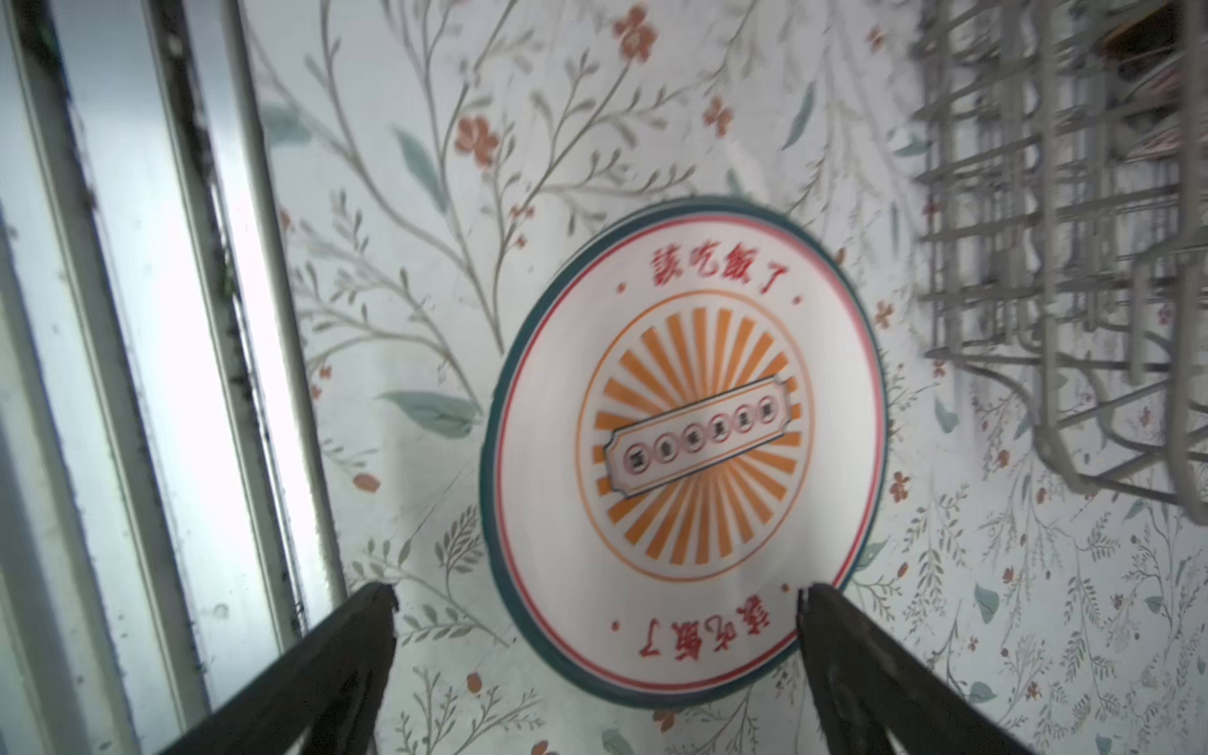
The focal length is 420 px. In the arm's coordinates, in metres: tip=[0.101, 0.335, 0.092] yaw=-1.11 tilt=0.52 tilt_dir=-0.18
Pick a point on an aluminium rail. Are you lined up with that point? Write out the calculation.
Aluminium rail: at (165, 328)
Spot straight below the gripper: (542, 513)
Error right in the picture ≈ -0.112 m
Error up in the picture ≈ 0.061 m
Picture right, in the arm's axes = (cos(yaw), sin(yaw)) = (cos(-1.11), sin(-1.11)) = (0.445, -0.896)
Picture up, in the arm's axes = (-sin(yaw), cos(yaw)) = (0.896, 0.445)
Move = error right · picture right + error up · picture up = -0.112 · (0.445, -0.896) + 0.061 · (0.896, 0.445) = (0.005, 0.127) m
Target = tip + move = (0.101, 0.335) + (0.005, 0.127) = (0.106, 0.462) m
Distance to move = √(0.005² + 0.127²) = 0.127 m
Lined up (within 0.02 m)? 0.127 ≥ 0.02, so no
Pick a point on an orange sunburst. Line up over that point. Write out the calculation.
Orange sunburst: at (684, 451)
Spot straight below the gripper: (542, 513)
Error right in the picture ≈ 0.059 m
Error up in the picture ≈ 0.014 m
Picture right, in the arm's axes = (cos(yaw), sin(yaw)) = (cos(-1.11), sin(-1.11)) = (0.445, -0.896)
Picture up, in the arm's axes = (-sin(yaw), cos(yaw)) = (0.896, 0.445)
Move = error right · picture right + error up · picture up = 0.059 · (0.445, -0.896) + 0.014 · (0.896, 0.445) = (0.039, -0.047) m
Target = tip + move = (0.101, 0.335) + (0.039, -0.047) = (0.140, 0.288) m
Distance to move = √(0.039² + (-0.047)²) = 0.061 m
Lined up before the move (within 0.02 m)? 0.061 ≥ 0.02, so no
